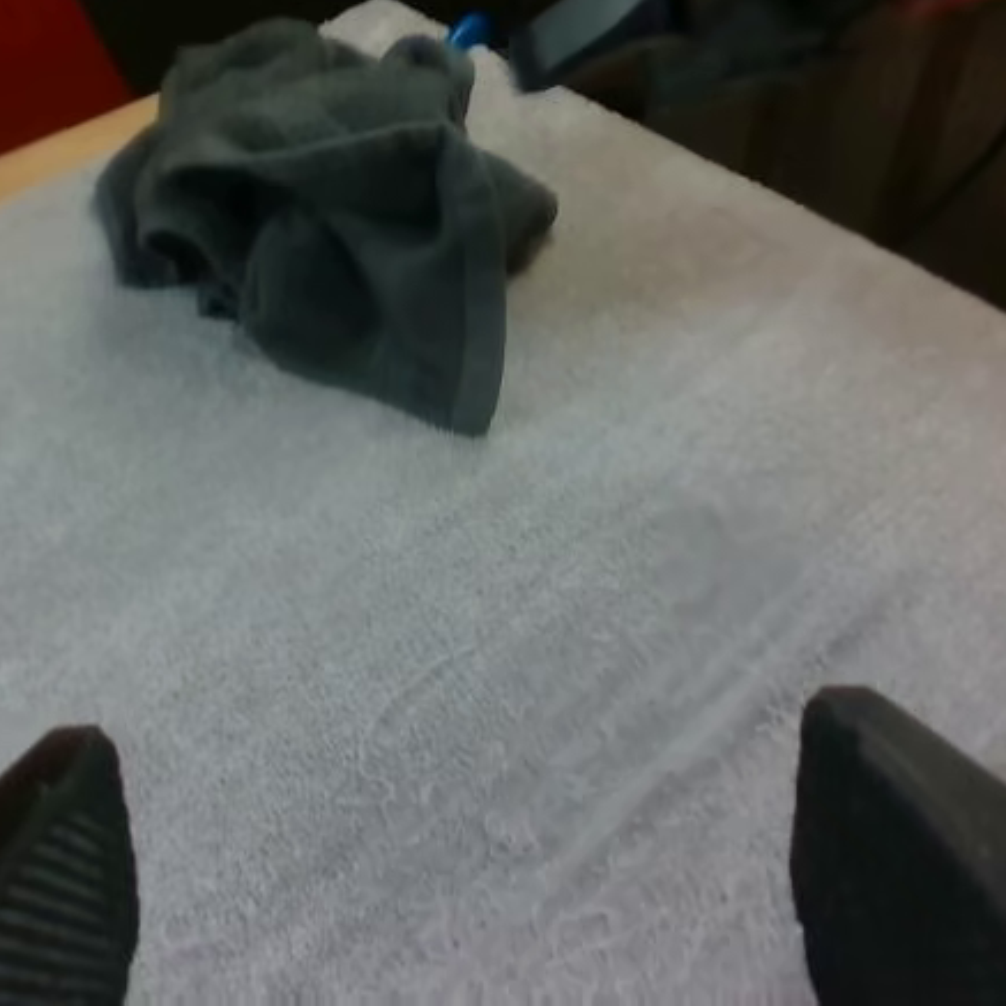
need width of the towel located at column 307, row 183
approx. 16.4 cm

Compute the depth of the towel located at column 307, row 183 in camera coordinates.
approx. 55.3 cm

